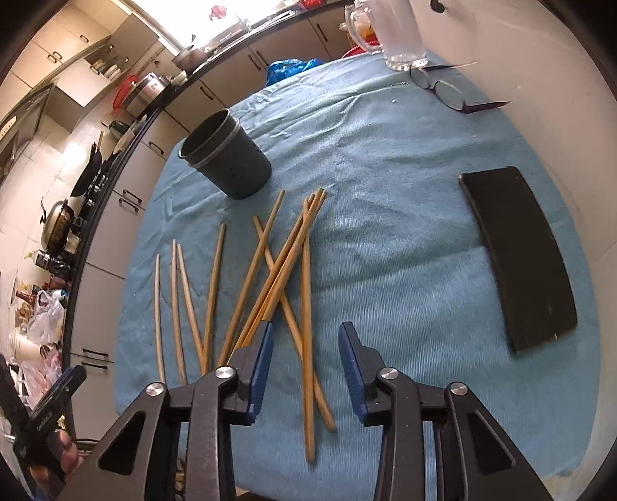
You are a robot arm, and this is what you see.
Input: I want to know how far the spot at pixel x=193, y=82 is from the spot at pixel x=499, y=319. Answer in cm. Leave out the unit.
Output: 168.0
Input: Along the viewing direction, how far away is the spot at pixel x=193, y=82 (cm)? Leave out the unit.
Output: 100.5
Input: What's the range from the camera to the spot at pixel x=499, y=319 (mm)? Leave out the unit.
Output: 129
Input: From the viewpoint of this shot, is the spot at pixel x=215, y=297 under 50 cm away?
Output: Yes
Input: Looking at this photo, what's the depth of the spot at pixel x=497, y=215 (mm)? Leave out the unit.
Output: 147
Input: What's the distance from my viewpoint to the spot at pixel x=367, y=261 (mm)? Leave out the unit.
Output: 196
